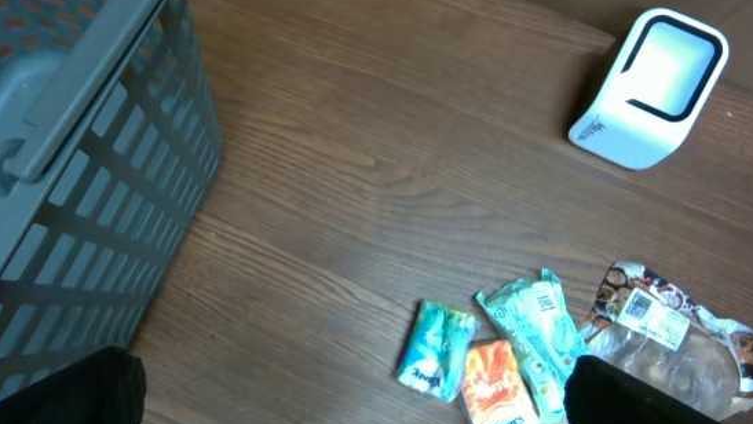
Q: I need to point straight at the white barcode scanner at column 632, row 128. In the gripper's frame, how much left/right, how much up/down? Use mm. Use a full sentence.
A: To line the gripper up with the white barcode scanner at column 632, row 128 in its own frame, it should move 261 mm to the right and 35 mm down.
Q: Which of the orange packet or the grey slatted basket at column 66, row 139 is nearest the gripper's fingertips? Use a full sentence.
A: Between the orange packet and the grey slatted basket, the closer to the fingers is the grey slatted basket.
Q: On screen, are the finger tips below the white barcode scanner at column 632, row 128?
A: Yes.
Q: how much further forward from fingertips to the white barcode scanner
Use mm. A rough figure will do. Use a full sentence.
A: Projected onto the approach axis, the distance from the fingertips to the white barcode scanner comes to 337 mm.
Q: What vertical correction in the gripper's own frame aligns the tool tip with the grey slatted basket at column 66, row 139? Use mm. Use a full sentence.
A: The up/down move of the end effector in its own frame that lines it up with the grey slatted basket at column 66, row 139 is 27 mm up.
